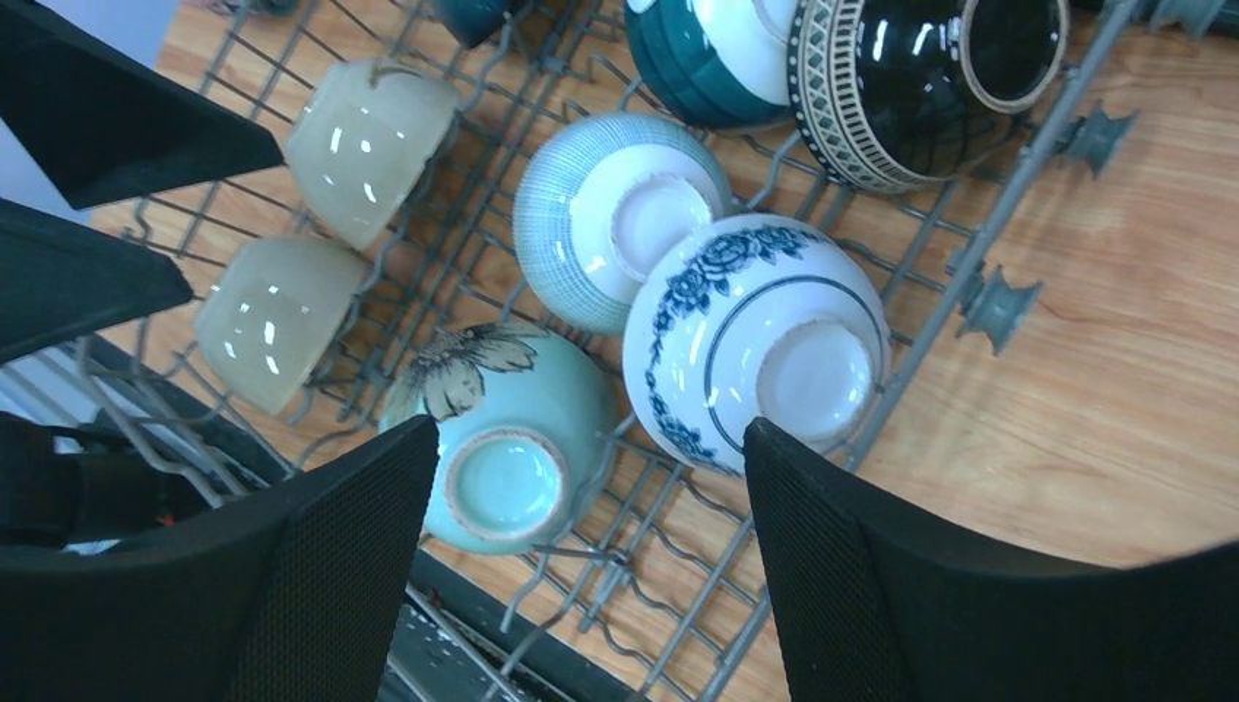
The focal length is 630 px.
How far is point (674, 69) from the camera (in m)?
0.28
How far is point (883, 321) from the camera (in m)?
0.25
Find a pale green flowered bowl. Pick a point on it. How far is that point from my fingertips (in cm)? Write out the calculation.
Where the fingertips would meet: pixel (588, 430), depth ~ 14.9 cm
Pale green flowered bowl: pixel (509, 388), depth ~ 27.4 cm
Ahead = object depth - fingertip depth = 27.4 - 14.9 = 12.5 cm
Right of the fingertips ~ -4.0 cm
Down from the fingertips ~ -0.2 cm
Straight-line distance = sqrt(ahead**2 + right**2 + down**2) = sqrt(12.5**2 + (-4.0)**2 + (-0.2)**2) = 13.1 cm
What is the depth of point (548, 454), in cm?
26.4
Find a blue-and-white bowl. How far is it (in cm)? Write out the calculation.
Location: (626, 186)
Opposite edges: (534, 292), (680, 128)
Size in pixels = sqrt((680 - 534)**2 + (292 - 128)**2) = 220 px
True size ~ 10.0 cm
Distance = focal length * true size / size in pixels = 630 * 10.0 / 220 = 28.6 cm
